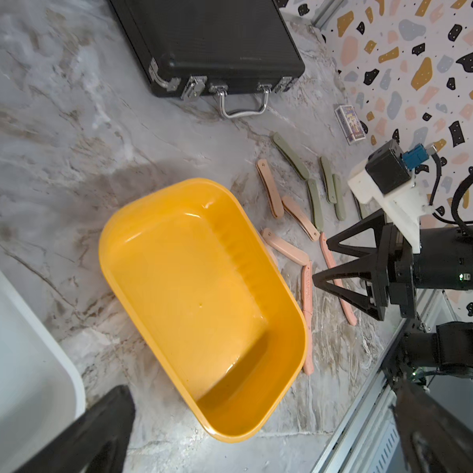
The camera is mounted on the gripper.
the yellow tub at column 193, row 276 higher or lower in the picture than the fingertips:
higher
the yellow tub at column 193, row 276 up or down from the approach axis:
down
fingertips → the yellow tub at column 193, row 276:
25 cm
